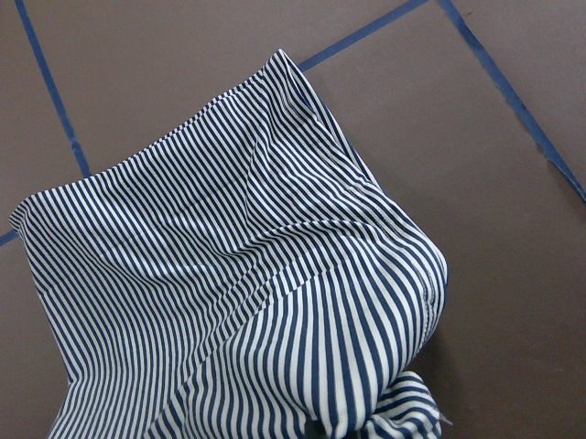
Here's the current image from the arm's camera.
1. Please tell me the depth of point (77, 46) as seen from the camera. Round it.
The camera is 47 cm from point (77, 46).
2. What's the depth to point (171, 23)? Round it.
About 46 cm from the camera.
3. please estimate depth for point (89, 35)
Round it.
Its depth is about 47 cm.
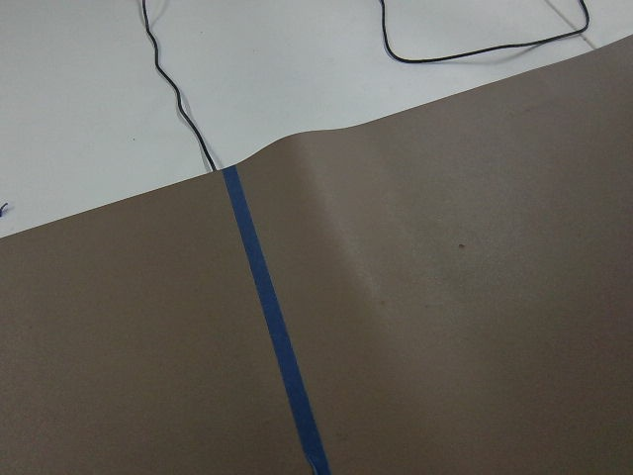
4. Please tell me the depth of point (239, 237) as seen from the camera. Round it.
The camera is 30 cm from point (239, 237).
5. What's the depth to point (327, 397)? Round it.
About 25 cm from the camera.
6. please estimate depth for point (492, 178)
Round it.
Its depth is about 30 cm.
